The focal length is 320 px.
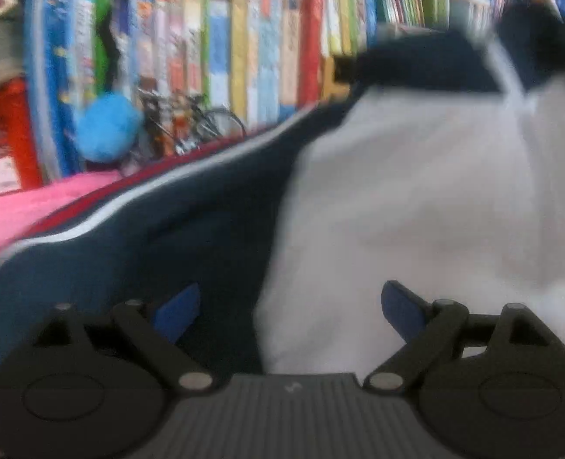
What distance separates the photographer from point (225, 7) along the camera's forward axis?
0.33 metres

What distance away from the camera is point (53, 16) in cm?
22.2

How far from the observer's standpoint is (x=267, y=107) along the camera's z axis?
407mm

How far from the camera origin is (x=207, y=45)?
13.46 inches

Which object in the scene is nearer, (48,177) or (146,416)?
(146,416)

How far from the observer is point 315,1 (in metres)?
0.31

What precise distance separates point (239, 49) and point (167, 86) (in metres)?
0.10

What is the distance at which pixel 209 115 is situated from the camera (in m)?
0.37

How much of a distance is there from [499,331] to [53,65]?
41.3cm

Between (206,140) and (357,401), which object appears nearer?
(357,401)

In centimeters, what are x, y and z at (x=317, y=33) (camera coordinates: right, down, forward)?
(4.1, -23.6, 34.0)

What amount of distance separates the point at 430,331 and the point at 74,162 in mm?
392

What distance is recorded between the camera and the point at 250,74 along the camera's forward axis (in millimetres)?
379

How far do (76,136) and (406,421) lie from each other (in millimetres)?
359

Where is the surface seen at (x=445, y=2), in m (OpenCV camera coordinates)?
(0.267, -0.370, 0.386)

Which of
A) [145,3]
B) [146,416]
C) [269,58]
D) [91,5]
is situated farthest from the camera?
[269,58]

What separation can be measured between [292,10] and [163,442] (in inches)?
16.75

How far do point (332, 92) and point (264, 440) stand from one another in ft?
1.33

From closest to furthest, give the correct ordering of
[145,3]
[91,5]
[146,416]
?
[146,416]
[91,5]
[145,3]

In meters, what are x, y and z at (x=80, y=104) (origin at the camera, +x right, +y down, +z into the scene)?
(-0.227, -0.134, 0.291)

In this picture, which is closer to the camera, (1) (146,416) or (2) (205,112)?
(1) (146,416)

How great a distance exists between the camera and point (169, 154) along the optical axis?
1.196ft

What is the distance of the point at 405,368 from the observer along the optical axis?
2.50 inches
